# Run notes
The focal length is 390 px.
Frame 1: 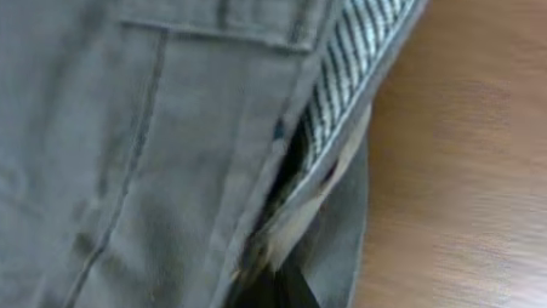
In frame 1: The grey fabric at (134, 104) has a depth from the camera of 4.8 inches.
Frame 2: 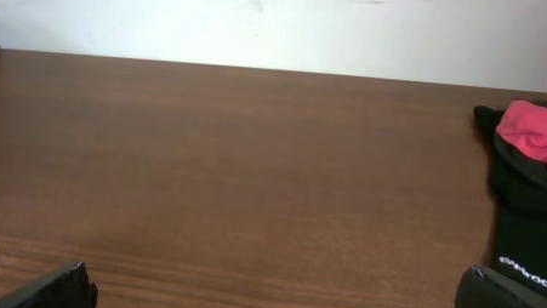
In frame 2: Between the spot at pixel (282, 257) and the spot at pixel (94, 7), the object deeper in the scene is the spot at pixel (94, 7).
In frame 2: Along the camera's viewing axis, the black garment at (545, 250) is 12.7 inches out.
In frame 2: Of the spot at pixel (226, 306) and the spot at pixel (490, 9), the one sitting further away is the spot at pixel (490, 9).
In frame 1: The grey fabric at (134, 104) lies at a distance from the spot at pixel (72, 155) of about 1.2 inches.
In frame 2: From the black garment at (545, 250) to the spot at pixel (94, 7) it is 25.0 inches.
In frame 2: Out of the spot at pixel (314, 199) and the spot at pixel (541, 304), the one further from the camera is the spot at pixel (314, 199).
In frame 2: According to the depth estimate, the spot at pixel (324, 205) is 14.4 inches from the camera.
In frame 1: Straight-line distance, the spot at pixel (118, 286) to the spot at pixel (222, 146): 2.3 inches.
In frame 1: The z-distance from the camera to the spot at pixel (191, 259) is 4.5 inches.
